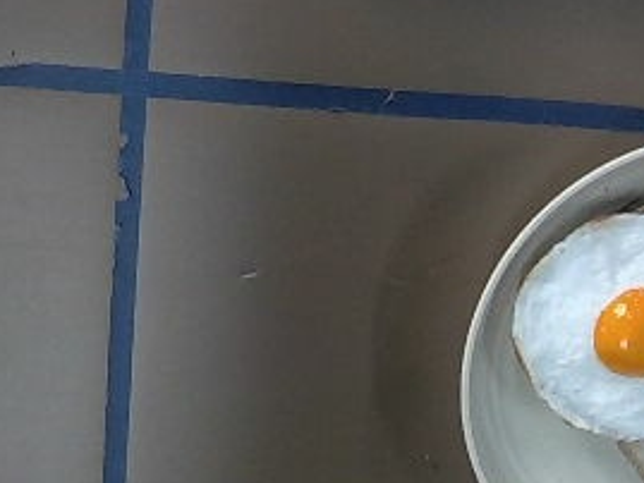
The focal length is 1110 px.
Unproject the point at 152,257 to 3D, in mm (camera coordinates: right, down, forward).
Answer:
(-70, 6, 453)

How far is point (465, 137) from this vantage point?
1.486 ft

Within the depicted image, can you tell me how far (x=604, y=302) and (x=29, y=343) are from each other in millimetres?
233

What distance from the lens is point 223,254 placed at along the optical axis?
0.46 meters

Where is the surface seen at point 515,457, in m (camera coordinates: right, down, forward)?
(0.081, 0.091, 0.464)

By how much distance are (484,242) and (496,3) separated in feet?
0.31

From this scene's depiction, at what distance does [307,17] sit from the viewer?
44.2 cm

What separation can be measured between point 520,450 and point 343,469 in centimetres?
7.5

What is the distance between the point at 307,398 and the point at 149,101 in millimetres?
139

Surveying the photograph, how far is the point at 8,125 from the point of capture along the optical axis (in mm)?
441

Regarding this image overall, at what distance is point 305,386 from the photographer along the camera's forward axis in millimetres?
466

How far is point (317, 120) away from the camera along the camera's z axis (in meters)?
0.45

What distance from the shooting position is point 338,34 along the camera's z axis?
0.44 metres

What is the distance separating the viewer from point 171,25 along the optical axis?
439 millimetres

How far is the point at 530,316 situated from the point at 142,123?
0.565ft

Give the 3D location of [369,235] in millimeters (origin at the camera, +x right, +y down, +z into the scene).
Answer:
(19, -2, 457)

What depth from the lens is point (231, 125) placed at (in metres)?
0.45

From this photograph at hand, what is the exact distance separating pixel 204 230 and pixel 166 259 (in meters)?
0.02
